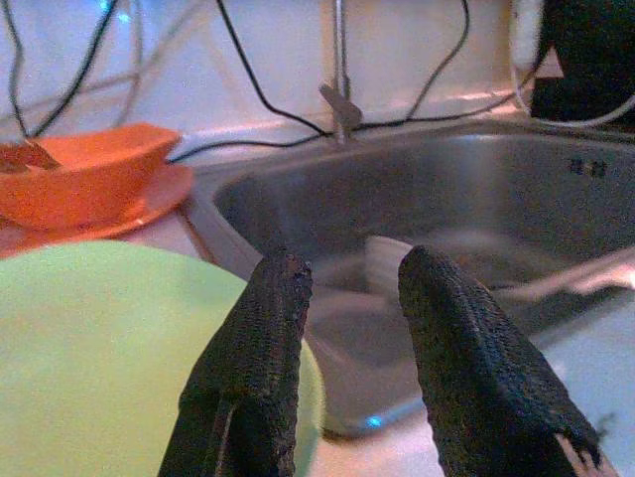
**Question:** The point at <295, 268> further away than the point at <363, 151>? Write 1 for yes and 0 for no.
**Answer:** 0

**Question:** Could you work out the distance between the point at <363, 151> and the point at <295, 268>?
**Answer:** About 48.3 cm.

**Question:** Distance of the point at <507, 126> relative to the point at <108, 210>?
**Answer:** About 57.8 cm.

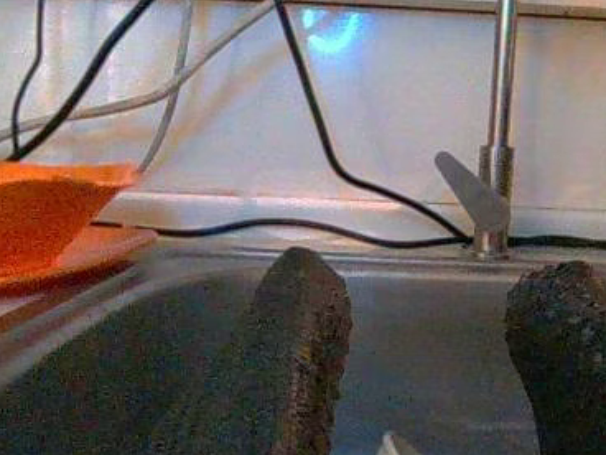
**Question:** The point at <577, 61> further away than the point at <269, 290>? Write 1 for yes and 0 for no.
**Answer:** 1

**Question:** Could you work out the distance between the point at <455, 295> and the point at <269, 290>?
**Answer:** About 40.3 cm.

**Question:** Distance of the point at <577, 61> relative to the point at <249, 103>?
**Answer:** About 27.9 cm.

